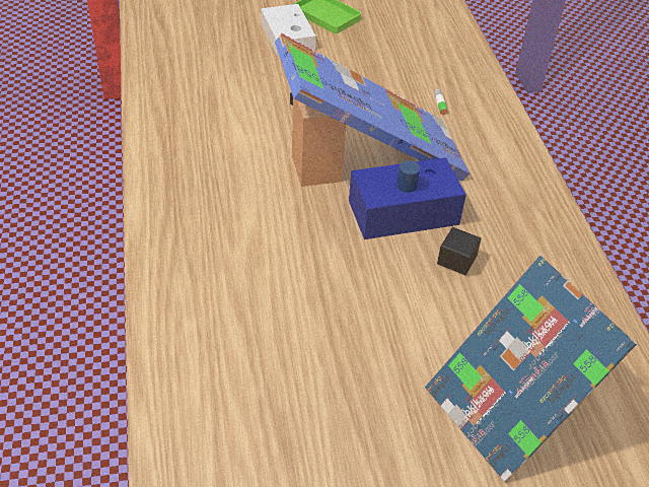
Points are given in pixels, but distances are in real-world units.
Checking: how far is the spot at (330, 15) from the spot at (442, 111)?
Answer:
about 27.8 centimetres
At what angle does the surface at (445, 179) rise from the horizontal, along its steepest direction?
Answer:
about 0°
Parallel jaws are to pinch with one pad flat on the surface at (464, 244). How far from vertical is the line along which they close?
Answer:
about 0°
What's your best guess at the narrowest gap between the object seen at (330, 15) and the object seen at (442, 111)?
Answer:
about 19.5 centimetres
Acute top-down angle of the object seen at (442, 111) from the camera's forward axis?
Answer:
about 8°
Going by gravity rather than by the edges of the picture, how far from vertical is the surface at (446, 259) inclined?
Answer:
about 0°
